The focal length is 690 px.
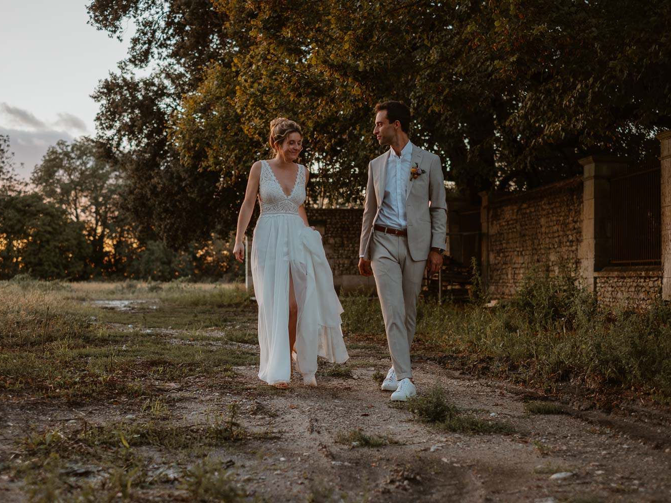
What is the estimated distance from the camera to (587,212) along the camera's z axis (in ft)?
41.9

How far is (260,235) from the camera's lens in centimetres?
610

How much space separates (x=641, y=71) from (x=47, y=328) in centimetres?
901

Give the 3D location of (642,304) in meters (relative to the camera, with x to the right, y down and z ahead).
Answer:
(4.86, 0.84, 10.95)

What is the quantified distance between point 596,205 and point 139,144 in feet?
52.1

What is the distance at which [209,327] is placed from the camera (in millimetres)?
11879

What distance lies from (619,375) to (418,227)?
7.11 feet

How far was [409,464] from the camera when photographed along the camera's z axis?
342cm

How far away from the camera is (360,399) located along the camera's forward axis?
5.27m

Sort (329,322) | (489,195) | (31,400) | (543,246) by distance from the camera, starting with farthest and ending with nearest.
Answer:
(489,195) → (543,246) → (329,322) → (31,400)

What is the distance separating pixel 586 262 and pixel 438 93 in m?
4.48

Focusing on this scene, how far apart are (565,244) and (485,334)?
577 centimetres

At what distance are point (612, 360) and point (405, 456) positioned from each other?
3.14m

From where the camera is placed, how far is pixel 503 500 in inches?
115

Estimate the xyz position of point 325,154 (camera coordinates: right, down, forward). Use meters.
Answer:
(-0.26, -2.49, 17.51)

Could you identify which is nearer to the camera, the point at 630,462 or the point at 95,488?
the point at 95,488

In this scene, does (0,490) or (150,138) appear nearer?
(0,490)

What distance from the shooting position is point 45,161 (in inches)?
2168

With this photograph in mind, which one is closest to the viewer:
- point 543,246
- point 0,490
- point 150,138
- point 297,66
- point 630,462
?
point 0,490

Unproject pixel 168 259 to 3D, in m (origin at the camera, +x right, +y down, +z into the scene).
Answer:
(-13.33, 0.66, 54.63)

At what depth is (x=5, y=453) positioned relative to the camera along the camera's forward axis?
3380 mm

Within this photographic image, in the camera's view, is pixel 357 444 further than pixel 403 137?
No

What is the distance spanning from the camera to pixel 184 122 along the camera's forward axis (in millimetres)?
16909
